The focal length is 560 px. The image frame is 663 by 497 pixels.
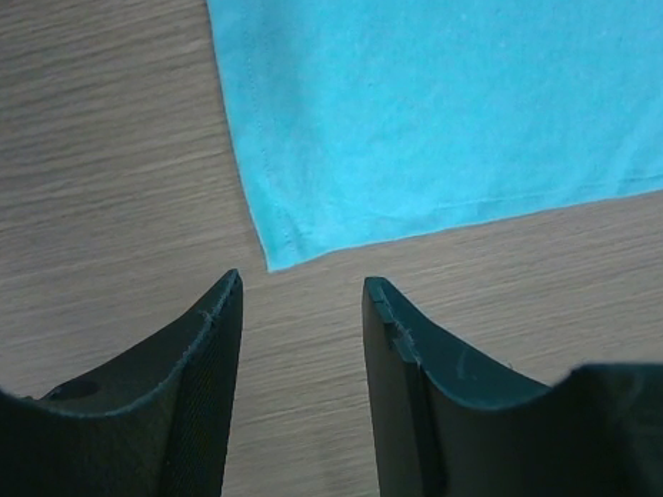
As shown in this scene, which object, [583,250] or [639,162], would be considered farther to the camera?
[583,250]

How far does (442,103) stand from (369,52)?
0.113ft

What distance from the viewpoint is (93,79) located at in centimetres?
19.1

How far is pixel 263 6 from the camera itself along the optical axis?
0.182 m

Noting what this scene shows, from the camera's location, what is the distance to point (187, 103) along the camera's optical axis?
7.88 inches

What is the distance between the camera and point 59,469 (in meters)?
0.047

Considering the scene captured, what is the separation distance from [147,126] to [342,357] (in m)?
0.143

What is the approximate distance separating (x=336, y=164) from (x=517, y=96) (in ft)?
0.238

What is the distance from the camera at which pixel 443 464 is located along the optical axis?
65 mm

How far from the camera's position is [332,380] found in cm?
28.6

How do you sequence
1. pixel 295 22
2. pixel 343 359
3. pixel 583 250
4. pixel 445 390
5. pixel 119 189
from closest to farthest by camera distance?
1. pixel 445 390
2. pixel 295 22
3. pixel 119 189
4. pixel 583 250
5. pixel 343 359

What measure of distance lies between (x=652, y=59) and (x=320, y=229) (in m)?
0.141

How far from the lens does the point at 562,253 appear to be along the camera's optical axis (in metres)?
0.254

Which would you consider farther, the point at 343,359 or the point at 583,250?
the point at 343,359

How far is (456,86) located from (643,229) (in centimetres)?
11.6

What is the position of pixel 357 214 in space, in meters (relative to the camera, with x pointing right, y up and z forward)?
(0.011, 0.014, 0.230)

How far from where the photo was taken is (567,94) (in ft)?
0.687

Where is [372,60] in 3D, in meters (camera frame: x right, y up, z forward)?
(0.014, 0.067, 0.195)

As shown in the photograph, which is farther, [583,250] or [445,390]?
[583,250]

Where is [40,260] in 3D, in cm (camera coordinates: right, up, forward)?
(-12.2, -0.5, 23.1)

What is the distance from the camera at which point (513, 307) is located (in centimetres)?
27.0

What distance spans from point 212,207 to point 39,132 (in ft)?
0.227

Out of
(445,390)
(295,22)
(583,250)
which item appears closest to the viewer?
(445,390)
